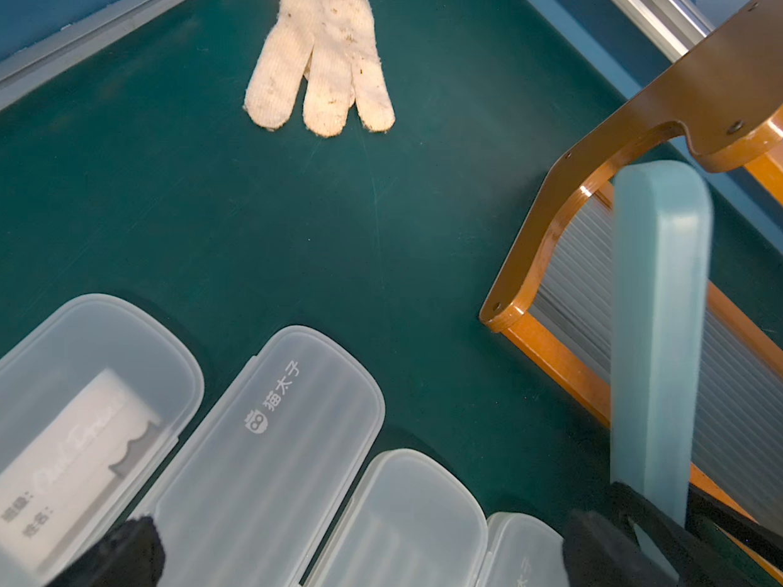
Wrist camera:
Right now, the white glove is 11.7 in from the gripper tips.
